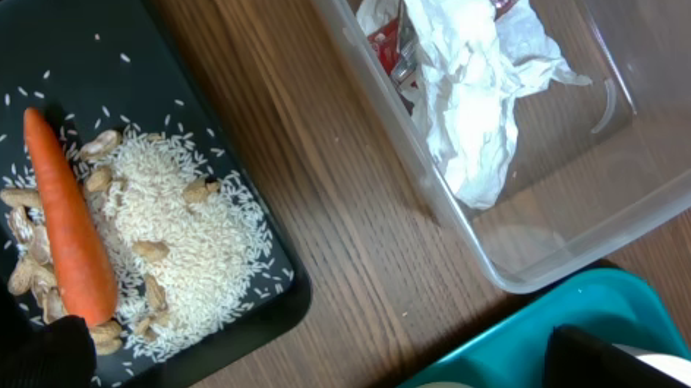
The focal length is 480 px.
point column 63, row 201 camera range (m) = 0.27
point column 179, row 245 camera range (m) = 0.29
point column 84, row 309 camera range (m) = 0.27
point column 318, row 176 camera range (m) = 0.31
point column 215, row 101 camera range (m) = 0.30
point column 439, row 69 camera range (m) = 0.25
